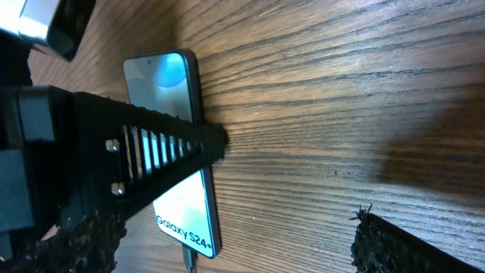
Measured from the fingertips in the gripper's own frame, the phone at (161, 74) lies 5.3 cm left, 4.0 cm up and 9.2 cm forward.
